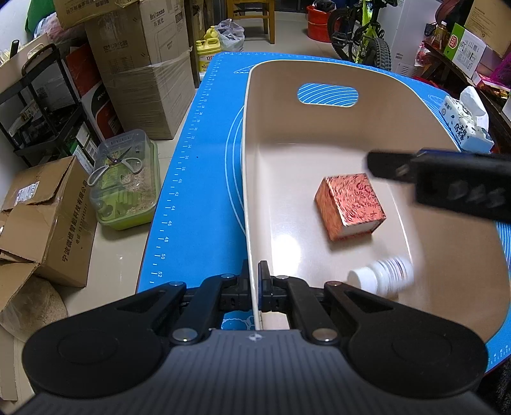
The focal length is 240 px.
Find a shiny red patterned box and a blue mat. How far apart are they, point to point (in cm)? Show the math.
Shiny red patterned box: at (349, 206), depth ≈ 22.3 cm
Blue mat: at (198, 178), depth ≈ 28.6 cm
Gap across the image ≈ 16.7 cm
Depth gap = 28.6 - 22.3 = 6.3 cm
Straight-line distance = √(gap across the image² + depth gap²) = √(16.7² + 6.3²) = 17.8 cm
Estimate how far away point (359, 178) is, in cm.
24.0
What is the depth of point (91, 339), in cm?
4.7
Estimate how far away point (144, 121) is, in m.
0.896
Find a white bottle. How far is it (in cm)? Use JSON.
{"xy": [379, 275], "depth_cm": 19.1}
